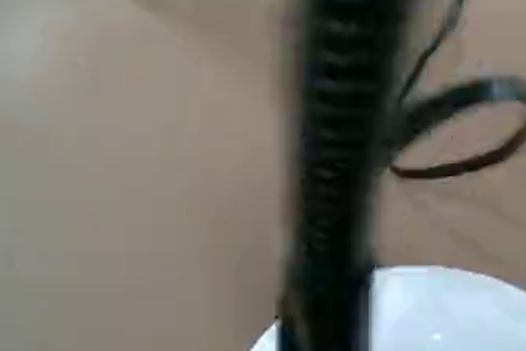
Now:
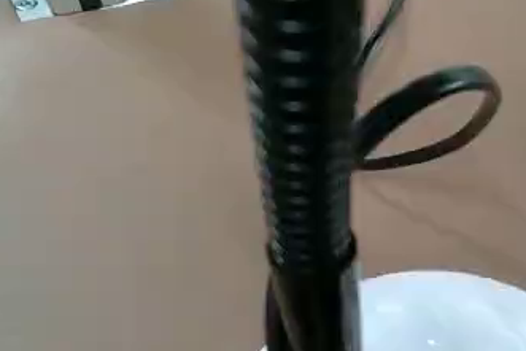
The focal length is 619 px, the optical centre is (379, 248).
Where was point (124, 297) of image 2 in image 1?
[178, 294]
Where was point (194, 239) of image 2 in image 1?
[250, 240]
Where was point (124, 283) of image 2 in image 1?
[178, 279]
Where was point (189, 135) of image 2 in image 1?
[246, 132]
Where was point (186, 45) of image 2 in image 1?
[243, 38]
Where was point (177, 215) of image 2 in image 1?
[232, 214]
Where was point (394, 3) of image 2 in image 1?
[451, 19]
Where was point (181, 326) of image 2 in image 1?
[236, 330]
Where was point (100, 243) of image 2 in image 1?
[154, 235]
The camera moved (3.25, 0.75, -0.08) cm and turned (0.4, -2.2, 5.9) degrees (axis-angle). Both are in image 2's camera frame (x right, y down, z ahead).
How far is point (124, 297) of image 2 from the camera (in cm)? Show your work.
In image 1: (178, 294)
Lens distortion: small
With the camera's turn undone = (178, 294) rotated by (-0.4, 2.2, -5.9) degrees = (210, 317)
Shift in x = 210 − 124 = 86 px
Pixels from centre = 210 − 379 = -169 px
Depth = (focal length × move right − pixels from centre × move ahead) ÷ shift = (619 × 3.25 − (-169) × (-0.08)) ÷ 86 = (2011.75 − 13.52) ÷ 86 = 1998.23 ÷ 86 = 23.2 cm
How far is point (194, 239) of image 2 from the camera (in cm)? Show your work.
In image 1: (250, 240)
Lens distortion: small
With the camera's turn undone = (250, 240) rotated by (-0.4, 2.2, -5.9) degrees = (275, 256)
Shift in x = 275 − 194 = 81 px
Pixels from centre = 275 − 379 = -104 px
Depth = (focal length × move right − pixels from centre × move ahead) ÷ shift = (619 × 3.25 − (-104) × (-0.08)) ÷ 81 = (2011.75 − 8.32) ÷ 81 = 2003.43 ÷ 81 = 24.7 cm
